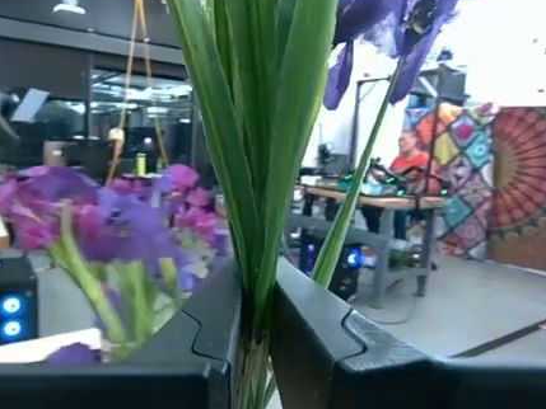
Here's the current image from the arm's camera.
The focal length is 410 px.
Q1. Is it more than 5 centimetres from the camera to the green-stemmed blue-violet sprig at (255, 135)? (yes/no)
A1. Yes

Q2. how much behind pixel (410, 205) is pixel (504, 18)
I need it in cm. Leave out the unit.
A2. 137

Q3. Please tell me the depth of pixel (116, 17) as seen from the camera. I need it in cm. Leave out the unit.
A3. 408

Q4. Based on this photo, what's the distance between pixel (410, 205) and the green-stemmed blue-violet sprig at (255, 135) (cm)? Leave out the unit.
A4. 346

Q5. Check whether the distance from the camera to pixel (339, 273) exceeds 800 centimetres. (yes/no)
A5. No

Q6. Determine whether pixel (279, 266) is located at a distance greater than 4 centimetres from the camera. (yes/no)
A6. Yes

Q7. need distance pixel (504, 18) to pixel (339, 273)
I need it in cm. Leave out the unit.
A7. 352

Q8. How far does pixel (441, 283) lie from the point of view of this shot (cm)? Leave out the unit.
A8. 406

